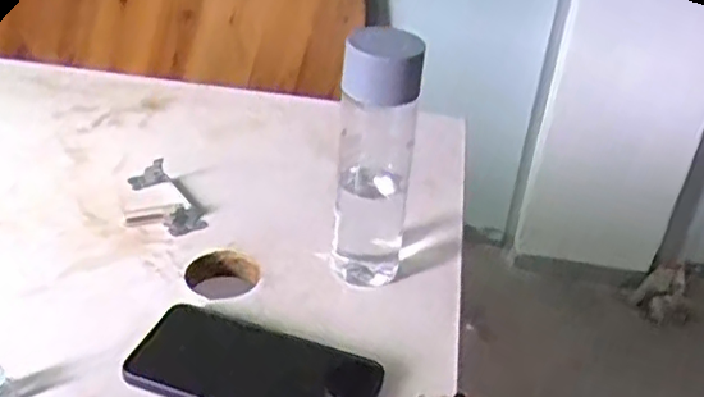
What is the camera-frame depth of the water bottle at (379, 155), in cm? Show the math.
Edge pixels: (387, 26), (357, 285)
Physical span parallel to the image plane ≈ 20.0 cm
Span in pixels = sqrt((387 - 357)^2 + (285 - 26)^2) = 261 px
Focal length ≈ 730 px
Depth = focal length * physical span / span in pixels = 730 * 20.0 / 261 = 55.9 cm
